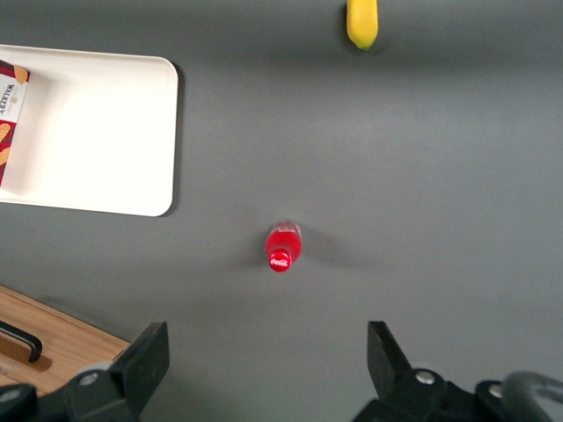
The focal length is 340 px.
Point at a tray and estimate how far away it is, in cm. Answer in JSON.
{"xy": [94, 136], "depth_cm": 58.5}
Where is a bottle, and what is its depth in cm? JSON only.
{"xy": [284, 237], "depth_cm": 45.8}
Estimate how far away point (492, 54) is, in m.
0.544
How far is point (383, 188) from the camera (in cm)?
57.5
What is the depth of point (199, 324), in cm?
61.8
